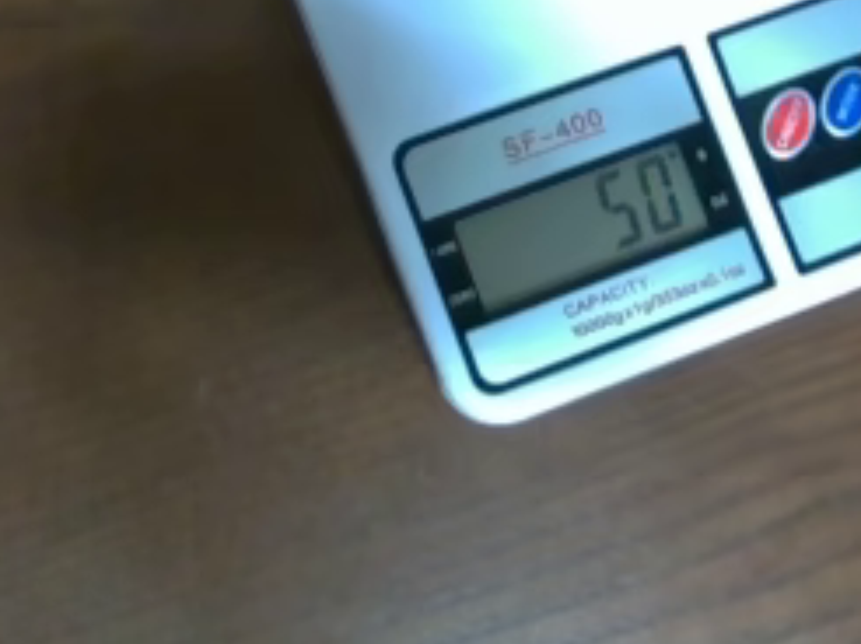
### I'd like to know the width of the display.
0.8 in

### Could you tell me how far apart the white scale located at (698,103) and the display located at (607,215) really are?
1.3 in

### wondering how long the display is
2.0 in

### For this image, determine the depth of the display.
9.4 in

